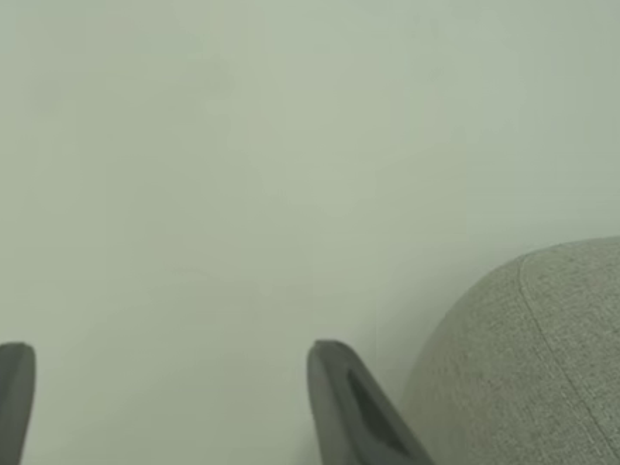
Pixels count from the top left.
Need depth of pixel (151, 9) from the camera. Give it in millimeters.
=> 380 millimeters
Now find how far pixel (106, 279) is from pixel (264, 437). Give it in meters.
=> 0.170 meters
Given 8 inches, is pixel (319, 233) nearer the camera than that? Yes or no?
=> No
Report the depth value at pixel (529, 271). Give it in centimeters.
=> 35.3 centimeters
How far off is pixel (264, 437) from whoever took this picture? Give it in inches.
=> 20.0 inches
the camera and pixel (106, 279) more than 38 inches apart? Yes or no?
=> No
